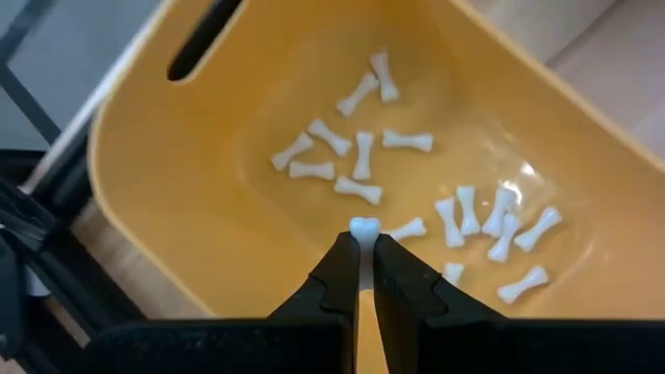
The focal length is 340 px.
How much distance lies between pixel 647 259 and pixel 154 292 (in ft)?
0.889

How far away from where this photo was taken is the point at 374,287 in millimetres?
92

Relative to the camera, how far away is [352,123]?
0.174 meters

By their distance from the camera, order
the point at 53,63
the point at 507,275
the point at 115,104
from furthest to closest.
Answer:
the point at 53,63, the point at 507,275, the point at 115,104

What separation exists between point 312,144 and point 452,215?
81mm

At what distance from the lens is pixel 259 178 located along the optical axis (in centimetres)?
18.5

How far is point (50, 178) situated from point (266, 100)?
0.142m

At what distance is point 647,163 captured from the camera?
0.113m

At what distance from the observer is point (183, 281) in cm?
11.8

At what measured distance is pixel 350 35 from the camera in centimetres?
16.9

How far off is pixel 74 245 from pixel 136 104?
146mm

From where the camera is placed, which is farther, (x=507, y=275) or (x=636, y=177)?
(x=507, y=275)

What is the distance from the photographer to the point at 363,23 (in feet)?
0.548

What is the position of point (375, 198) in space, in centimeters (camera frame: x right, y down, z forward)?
(2.1, 0.5, 17.4)

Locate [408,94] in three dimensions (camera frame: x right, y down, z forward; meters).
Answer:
(0.037, -0.048, 0.168)

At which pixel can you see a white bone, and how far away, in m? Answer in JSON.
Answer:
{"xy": [363, 228], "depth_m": 0.104}

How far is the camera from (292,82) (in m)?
0.176

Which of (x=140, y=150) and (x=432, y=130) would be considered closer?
(x=140, y=150)
